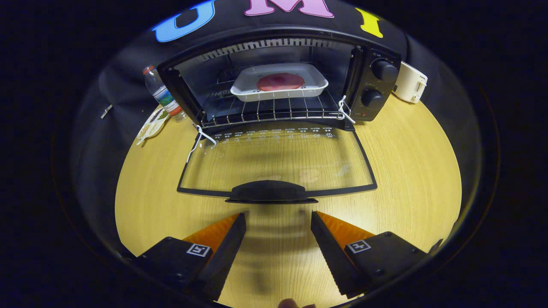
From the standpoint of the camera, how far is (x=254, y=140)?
0.223 m

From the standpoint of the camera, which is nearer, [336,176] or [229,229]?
[229,229]

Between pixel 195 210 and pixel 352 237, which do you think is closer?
pixel 352 237

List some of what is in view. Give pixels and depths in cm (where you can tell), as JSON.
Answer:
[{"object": "white appliance", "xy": [411, 82]}, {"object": "white rectangular tray", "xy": [280, 81]}, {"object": "flat packet", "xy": [150, 124]}, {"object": "curved handle", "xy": [267, 191], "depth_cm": 16.9}, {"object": "pale wood-grain worktop", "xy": [406, 171]}, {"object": "clear plastic bottle", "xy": [162, 93]}]

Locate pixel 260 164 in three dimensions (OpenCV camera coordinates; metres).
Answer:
(-0.025, 0.014, 0.196)

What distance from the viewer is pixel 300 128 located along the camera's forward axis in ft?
0.743

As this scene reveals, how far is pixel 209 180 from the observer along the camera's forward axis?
0.622ft

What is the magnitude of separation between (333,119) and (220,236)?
0.229 meters

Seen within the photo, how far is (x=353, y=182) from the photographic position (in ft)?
0.533

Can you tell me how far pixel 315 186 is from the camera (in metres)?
0.168

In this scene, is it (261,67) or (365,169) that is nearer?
(365,169)

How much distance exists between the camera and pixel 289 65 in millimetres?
231

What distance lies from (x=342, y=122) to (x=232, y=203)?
219mm

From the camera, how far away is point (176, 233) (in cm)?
13.9

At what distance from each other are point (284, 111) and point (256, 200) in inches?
5.93

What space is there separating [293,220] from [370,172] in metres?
0.132

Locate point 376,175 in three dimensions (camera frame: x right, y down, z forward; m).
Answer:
(0.145, 0.033, 0.163)

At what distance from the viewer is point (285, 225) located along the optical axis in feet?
0.479
